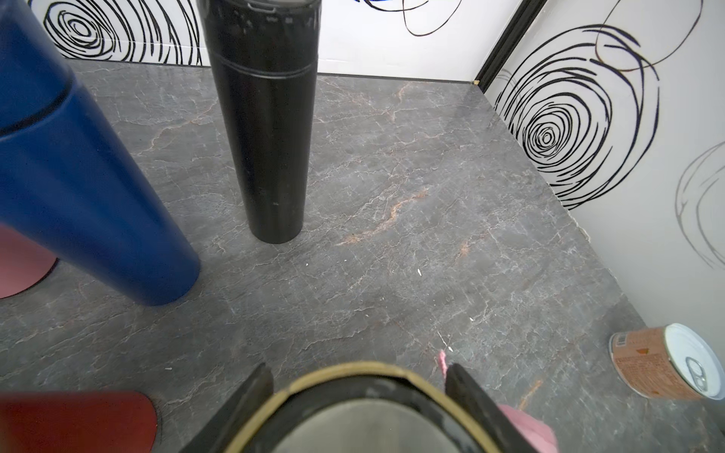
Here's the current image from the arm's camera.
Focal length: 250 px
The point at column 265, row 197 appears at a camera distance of 227 millimetres.
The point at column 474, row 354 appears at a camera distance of 296 millimetres.
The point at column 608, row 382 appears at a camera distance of 321 millimetres.
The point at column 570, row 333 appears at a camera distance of 342 millimetres.
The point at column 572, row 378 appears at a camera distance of 312 millimetres.
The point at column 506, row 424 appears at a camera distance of 65 millimetres.
